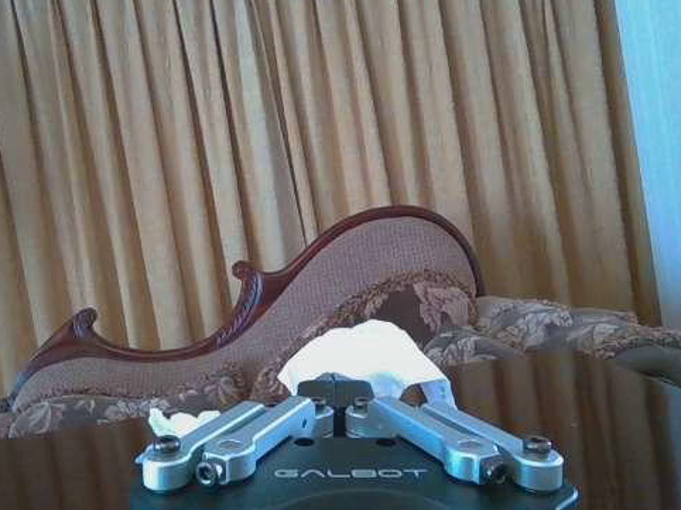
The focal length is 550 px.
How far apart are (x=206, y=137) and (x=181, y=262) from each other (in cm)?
54.8

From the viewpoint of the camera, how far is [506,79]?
252.0 cm

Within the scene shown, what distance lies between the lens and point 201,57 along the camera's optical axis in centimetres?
234.5

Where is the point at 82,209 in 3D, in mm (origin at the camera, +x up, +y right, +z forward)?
(196, -1114, 2316)

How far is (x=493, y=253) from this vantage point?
2.509 metres

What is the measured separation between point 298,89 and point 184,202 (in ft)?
2.304

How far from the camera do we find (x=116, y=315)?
234.3cm

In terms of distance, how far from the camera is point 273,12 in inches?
94.64

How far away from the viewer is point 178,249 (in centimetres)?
236.0

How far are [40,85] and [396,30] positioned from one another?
1.570m

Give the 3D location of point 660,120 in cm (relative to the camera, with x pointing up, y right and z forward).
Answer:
(46.9, 111.5, 199.4)

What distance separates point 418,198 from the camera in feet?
8.102

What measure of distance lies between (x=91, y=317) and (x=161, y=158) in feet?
2.684

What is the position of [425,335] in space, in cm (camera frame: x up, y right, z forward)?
(-23.1, 24.4, 160.0)

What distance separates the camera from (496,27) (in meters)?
2.511

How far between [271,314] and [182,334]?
0.668 meters

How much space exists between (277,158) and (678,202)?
1508mm

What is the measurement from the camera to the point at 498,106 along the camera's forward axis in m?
2.511
